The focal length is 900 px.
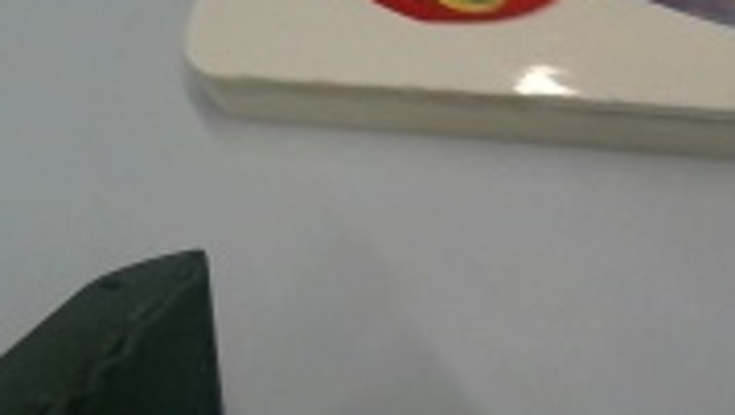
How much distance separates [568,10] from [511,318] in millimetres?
46

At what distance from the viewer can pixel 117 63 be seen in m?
0.16

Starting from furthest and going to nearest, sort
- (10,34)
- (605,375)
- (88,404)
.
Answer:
1. (10,34)
2. (605,375)
3. (88,404)

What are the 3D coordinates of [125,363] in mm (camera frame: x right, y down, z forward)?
(-19, 13, 75)

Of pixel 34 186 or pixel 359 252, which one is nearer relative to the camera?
pixel 359 252

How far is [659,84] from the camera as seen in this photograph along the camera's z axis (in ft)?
0.38

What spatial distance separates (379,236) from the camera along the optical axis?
12.5cm

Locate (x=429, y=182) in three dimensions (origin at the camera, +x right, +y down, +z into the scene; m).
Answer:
(0.009, -0.003, 0.128)

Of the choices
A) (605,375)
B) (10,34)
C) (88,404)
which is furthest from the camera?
(10,34)

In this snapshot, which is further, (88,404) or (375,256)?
(375,256)

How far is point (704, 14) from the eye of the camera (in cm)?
12.1

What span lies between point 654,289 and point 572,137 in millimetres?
26

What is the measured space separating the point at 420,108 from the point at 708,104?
1.59 inches

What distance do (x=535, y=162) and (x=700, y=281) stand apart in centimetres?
2.9

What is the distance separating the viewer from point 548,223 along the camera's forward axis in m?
0.12

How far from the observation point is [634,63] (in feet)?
0.39

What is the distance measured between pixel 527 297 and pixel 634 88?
0.104 ft

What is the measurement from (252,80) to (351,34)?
0.63 inches

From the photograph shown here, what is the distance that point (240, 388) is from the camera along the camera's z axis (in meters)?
0.12

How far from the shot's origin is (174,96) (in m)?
0.15

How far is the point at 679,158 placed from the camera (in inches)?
4.68

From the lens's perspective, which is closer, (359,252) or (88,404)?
(88,404)

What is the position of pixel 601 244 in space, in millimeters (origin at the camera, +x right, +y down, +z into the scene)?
(31, 5, 115)
